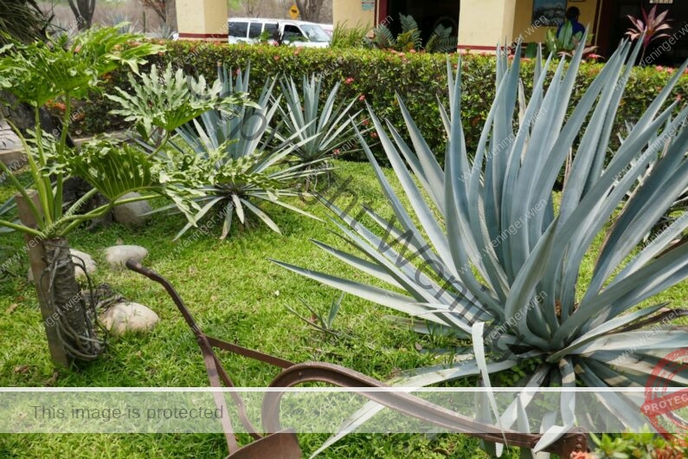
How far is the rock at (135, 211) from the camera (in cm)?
432.0
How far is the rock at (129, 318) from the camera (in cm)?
280.5
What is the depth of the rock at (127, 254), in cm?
363.7
